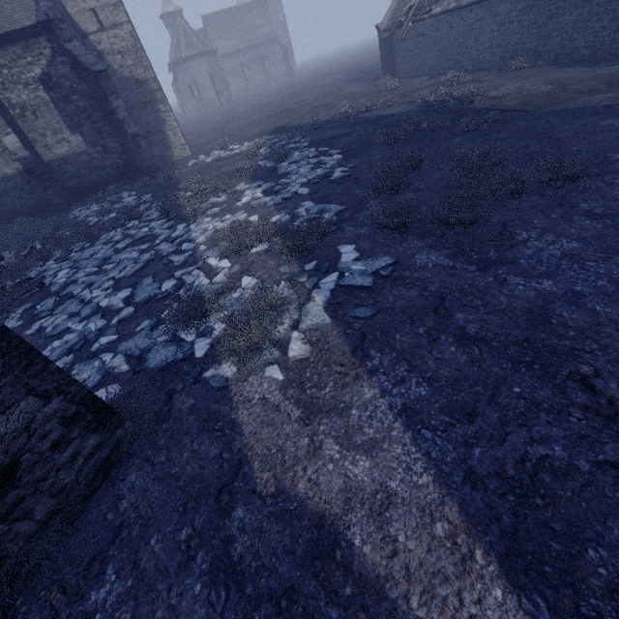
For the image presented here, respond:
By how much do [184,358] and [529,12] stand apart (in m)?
19.9

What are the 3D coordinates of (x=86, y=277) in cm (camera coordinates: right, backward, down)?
(-584, -811, -85)

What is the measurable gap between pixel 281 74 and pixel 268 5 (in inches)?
440

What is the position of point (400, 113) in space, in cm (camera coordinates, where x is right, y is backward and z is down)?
(401, -1357, -859)

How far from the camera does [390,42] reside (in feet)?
72.1

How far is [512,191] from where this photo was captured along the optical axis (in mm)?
5824

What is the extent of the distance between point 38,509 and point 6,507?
0.92 feet

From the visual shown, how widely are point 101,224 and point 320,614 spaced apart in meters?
12.8

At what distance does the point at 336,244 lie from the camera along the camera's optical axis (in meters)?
6.22

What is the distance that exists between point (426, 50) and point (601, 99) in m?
15.2

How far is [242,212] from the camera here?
29.0 feet

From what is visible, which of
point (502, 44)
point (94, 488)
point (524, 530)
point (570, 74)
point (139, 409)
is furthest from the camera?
point (502, 44)

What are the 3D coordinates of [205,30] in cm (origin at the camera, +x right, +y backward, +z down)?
(-2008, -5978, -5390)

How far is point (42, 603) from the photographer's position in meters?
2.71

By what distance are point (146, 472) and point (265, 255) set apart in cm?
444

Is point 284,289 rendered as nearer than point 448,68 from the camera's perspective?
Yes

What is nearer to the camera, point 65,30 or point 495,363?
point 495,363

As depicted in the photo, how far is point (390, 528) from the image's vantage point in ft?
8.13

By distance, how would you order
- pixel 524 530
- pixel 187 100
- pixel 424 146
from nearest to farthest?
pixel 524 530
pixel 424 146
pixel 187 100

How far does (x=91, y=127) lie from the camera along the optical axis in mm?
15891

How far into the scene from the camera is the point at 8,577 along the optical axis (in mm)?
2604

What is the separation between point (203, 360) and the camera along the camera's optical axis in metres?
4.59

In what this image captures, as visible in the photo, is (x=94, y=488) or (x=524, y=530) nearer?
(x=524, y=530)
